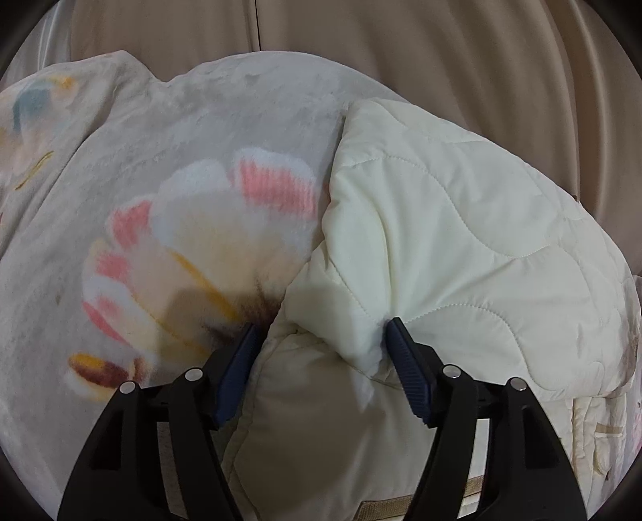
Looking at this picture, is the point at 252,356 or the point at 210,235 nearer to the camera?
the point at 252,356

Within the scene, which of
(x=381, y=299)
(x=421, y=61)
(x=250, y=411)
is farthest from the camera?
(x=421, y=61)

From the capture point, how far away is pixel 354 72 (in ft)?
0.689

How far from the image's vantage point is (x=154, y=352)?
0.091 m

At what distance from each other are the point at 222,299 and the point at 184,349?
3.1 centimetres

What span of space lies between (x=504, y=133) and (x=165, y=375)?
383 millimetres

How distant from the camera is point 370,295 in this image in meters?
0.103

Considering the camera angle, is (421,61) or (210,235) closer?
(210,235)

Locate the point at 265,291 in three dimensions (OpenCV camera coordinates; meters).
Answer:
(-0.027, 0.015, 0.118)

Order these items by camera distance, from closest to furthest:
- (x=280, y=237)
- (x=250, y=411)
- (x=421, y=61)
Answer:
(x=250, y=411), (x=280, y=237), (x=421, y=61)

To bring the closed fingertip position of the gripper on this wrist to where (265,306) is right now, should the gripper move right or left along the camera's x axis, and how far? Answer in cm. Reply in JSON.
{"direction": "left", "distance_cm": 2.7}

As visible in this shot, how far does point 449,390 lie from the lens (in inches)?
2.37

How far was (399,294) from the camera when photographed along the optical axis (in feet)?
0.366

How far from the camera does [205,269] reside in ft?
0.386

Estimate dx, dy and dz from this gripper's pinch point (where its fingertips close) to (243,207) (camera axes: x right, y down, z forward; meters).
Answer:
(-0.046, -0.066, 0.009)

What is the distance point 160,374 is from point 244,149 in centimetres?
15.4

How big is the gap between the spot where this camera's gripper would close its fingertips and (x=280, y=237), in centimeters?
5.3

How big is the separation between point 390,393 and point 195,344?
90mm

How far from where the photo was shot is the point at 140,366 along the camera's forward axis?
8.5 cm

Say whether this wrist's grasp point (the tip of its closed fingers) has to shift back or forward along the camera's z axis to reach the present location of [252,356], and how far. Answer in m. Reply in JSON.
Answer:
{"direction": "back", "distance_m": 0.038}

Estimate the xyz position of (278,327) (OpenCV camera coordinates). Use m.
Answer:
(-0.018, 0.028, 0.100)

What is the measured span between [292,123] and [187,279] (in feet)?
0.475

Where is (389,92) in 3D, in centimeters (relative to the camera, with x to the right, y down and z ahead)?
(7.6, -18.6, 21.8)

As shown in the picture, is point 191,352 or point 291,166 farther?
point 291,166

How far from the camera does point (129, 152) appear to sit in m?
0.156

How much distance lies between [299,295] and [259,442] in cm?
6.5

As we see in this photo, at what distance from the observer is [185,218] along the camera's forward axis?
5.12 inches
